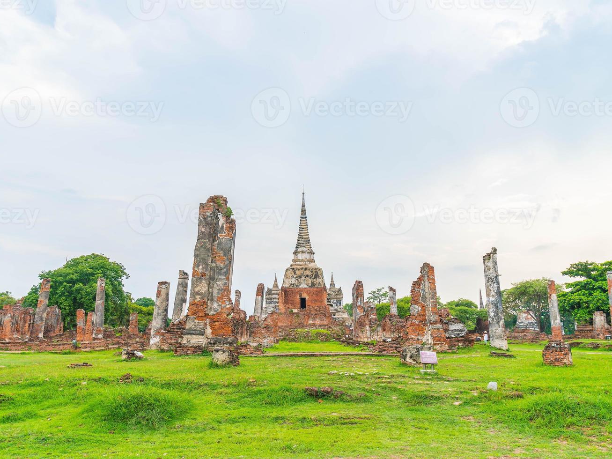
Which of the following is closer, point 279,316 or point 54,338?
point 54,338

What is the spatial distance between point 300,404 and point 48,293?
29202mm

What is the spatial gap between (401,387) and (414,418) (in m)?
1.86

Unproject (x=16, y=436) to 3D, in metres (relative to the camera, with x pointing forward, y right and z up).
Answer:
(5.77, -4.08, -2.92)

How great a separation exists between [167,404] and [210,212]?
34.8ft

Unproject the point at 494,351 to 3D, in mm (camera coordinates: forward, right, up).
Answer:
(16220, 7370, -4814)

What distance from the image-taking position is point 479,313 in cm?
5674

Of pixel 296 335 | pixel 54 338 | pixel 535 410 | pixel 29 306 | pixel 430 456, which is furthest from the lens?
pixel 29 306

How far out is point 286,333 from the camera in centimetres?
3248

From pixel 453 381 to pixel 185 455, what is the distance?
653cm

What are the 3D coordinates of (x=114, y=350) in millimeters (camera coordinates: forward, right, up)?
(19472, -9110, -5740)

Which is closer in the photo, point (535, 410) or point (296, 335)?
point (535, 410)

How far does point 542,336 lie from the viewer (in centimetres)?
2855

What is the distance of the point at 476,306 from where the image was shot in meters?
65.6

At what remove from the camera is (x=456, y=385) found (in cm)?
888

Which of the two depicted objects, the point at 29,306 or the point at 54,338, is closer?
the point at 54,338

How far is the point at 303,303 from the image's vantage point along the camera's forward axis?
158ft

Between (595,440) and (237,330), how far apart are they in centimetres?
1896

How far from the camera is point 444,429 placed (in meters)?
6.26

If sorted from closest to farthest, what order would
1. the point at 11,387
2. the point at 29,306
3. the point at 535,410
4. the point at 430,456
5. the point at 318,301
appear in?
1. the point at 430,456
2. the point at 535,410
3. the point at 11,387
4. the point at 29,306
5. the point at 318,301

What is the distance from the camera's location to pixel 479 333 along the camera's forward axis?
3016cm

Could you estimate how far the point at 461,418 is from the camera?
683cm

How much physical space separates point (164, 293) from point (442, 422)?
1676 cm
